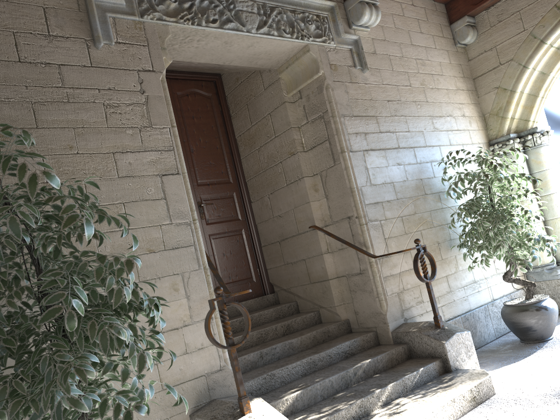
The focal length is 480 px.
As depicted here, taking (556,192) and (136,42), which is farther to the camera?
(556,192)

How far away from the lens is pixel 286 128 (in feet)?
12.6

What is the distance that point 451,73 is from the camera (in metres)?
4.59

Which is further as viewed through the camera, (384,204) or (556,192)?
(556,192)

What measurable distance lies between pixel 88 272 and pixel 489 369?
273cm

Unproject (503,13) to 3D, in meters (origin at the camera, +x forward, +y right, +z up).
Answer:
(4.47, 2.07, 2.02)

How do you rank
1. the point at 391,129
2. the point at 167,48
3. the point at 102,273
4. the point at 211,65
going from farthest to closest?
1. the point at 391,129
2. the point at 211,65
3. the point at 167,48
4. the point at 102,273

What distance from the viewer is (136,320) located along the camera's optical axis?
175 cm

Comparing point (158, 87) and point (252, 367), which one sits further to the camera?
point (252, 367)

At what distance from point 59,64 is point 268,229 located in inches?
87.0

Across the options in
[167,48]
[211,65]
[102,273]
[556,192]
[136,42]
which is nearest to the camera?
[102,273]

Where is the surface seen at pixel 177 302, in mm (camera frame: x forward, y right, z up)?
(2527, -535, -366)

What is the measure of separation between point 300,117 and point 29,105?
2.06 meters

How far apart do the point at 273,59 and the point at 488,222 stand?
2.05 meters

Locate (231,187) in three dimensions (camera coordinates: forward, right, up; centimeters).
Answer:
(431, -43, 40)

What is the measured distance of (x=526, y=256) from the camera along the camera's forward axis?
368cm

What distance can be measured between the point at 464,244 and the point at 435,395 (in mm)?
1670

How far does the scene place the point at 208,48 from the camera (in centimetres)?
324

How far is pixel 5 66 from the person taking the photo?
2.27 metres

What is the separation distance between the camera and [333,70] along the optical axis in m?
3.61

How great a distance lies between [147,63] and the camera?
8.91 ft

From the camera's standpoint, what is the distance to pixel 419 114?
414 cm

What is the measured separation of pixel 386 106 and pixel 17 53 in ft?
8.67
